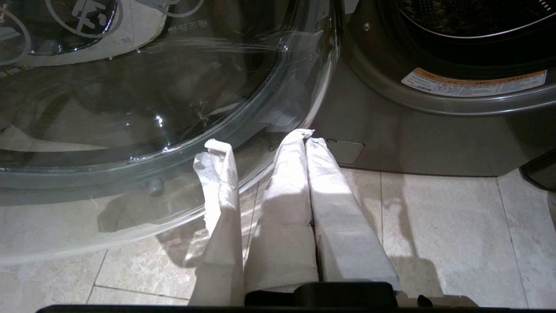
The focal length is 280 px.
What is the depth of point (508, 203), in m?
0.756
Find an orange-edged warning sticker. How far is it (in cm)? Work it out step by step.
Position in the image: (474, 82)
Edges: (401, 82), (542, 84)
Span in pixels = sqrt((542 - 401)**2 + (84 - 82)**2) = 141 px
Physical span ~ 24.4 cm
Distance from the camera = focal length * physical span / span in pixels = 280 * 24.4 / 141 = 48.5 cm
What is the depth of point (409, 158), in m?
0.705
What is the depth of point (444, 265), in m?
0.683
